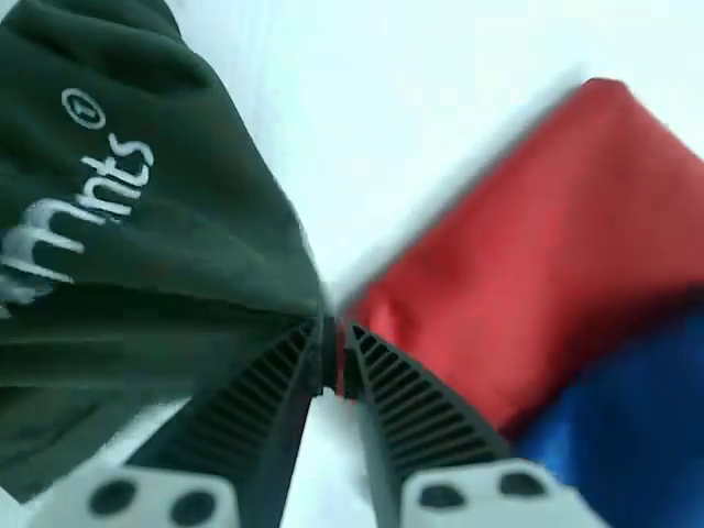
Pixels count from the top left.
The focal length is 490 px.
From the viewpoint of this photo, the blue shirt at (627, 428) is 16.5 cm away.
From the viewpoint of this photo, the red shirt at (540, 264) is 16.6 cm away.
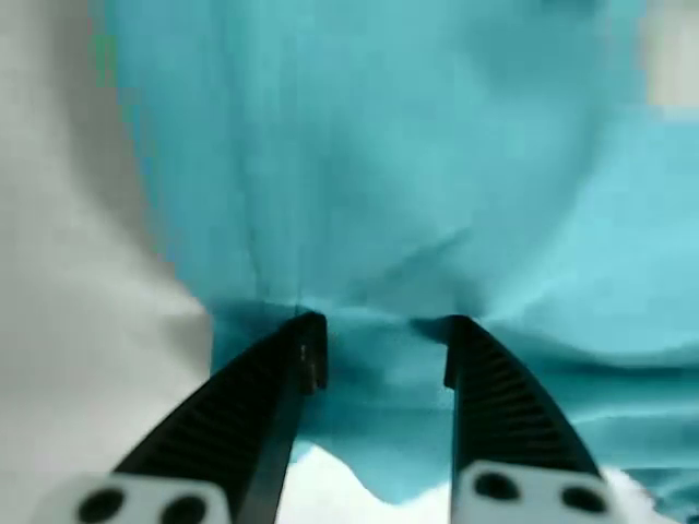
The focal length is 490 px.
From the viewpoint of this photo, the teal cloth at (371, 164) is 10.6 cm away.
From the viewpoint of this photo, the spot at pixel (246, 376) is 10.6 cm away.
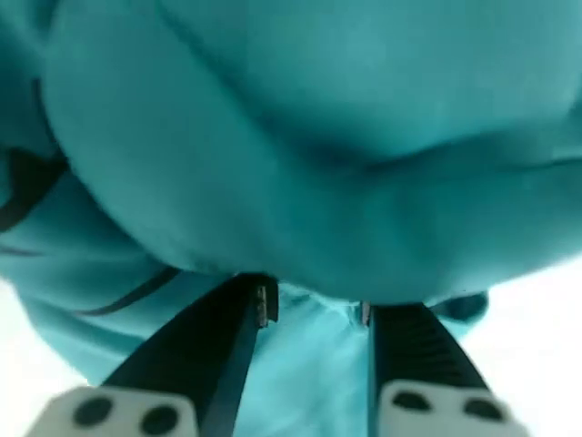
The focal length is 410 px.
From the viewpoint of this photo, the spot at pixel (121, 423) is 6.9 cm away.
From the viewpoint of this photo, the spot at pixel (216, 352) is 9.2 cm away.
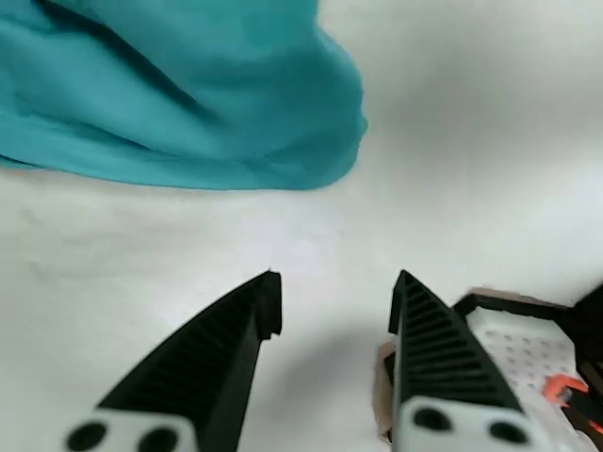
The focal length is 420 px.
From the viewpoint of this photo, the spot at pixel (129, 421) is 7.3 cm away.
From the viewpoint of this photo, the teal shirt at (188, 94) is 19.2 cm away.
